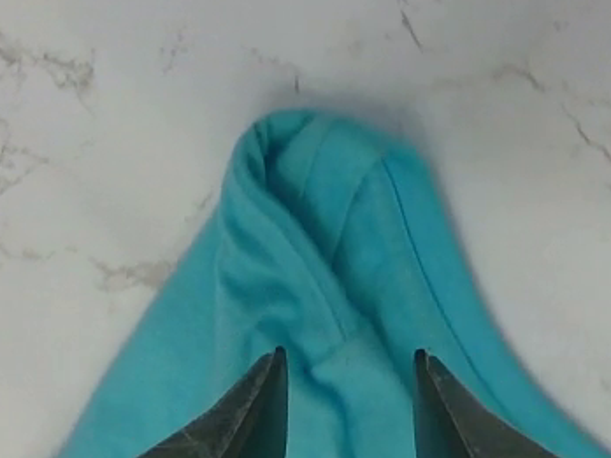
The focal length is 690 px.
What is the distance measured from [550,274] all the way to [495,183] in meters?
0.031

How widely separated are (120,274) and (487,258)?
13.6 centimetres

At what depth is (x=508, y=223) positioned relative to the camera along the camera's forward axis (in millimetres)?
195

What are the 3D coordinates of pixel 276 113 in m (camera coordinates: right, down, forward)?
(-0.008, -0.035, 0.215)

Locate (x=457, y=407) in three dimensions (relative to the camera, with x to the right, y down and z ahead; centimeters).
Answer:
(2.4, 2.9, 10.6)

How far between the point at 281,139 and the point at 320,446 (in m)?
0.104

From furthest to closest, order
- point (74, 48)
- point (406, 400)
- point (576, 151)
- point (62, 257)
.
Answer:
point (62, 257) > point (74, 48) > point (406, 400) > point (576, 151)

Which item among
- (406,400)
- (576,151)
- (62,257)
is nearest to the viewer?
(576,151)

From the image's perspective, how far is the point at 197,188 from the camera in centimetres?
23.7

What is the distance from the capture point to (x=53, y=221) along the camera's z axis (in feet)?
0.877

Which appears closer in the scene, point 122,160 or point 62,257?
point 122,160

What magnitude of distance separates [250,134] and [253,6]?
3.9 cm

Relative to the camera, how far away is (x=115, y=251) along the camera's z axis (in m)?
0.258

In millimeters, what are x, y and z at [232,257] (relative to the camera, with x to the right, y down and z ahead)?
(-23, 9, 220)

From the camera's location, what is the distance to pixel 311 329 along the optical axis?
21.8 centimetres

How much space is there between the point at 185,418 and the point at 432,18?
16.6cm

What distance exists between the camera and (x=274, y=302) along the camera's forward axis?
0.722ft

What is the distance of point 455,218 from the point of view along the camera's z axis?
201 mm

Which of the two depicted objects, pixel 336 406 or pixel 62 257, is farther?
pixel 62 257

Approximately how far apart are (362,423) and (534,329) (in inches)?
2.54

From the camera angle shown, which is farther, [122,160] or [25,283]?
[25,283]

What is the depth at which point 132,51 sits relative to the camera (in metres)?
0.237

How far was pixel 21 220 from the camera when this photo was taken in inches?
10.78
